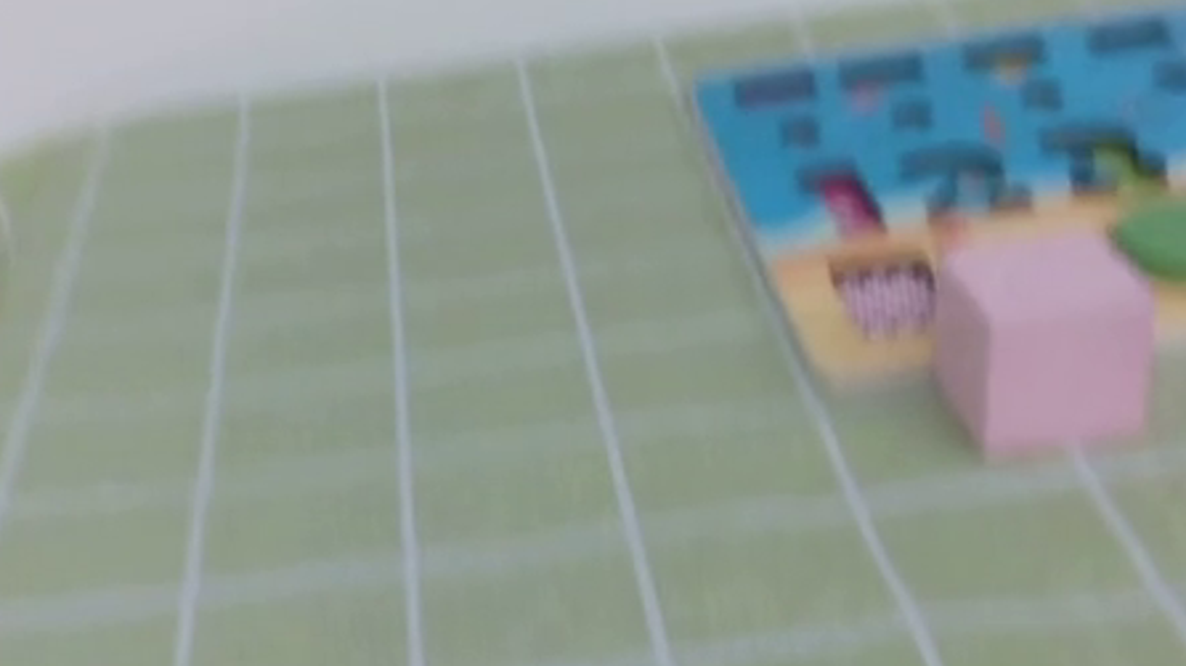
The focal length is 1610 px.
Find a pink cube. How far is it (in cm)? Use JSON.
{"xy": [1044, 322], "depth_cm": 34.9}
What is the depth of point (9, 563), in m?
0.380
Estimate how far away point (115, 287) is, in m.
0.489
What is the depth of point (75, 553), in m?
0.380
